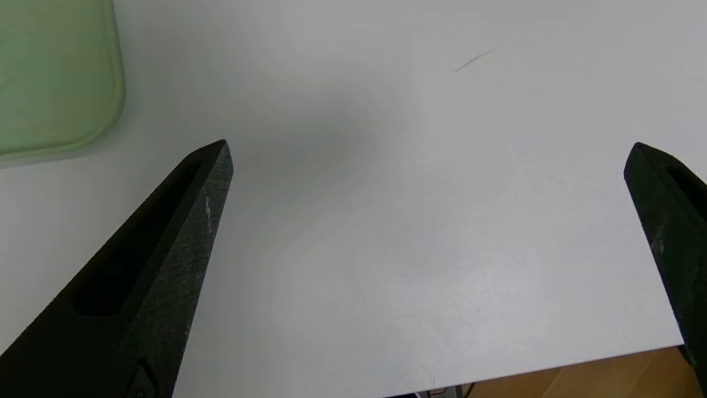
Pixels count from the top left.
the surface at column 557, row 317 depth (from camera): 31.0 cm.
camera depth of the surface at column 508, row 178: 30.6 cm.
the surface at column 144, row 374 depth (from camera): 7.8 cm.
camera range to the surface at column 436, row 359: 30.9 cm.
